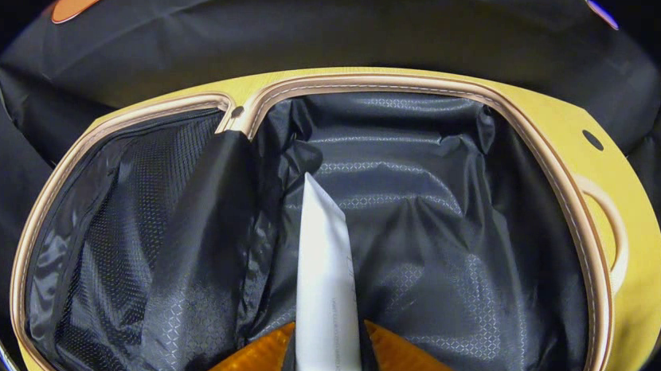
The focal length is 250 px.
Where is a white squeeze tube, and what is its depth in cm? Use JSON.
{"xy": [323, 303], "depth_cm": 12.0}
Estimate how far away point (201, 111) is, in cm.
18.4
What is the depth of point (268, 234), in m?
0.164
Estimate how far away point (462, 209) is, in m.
0.176
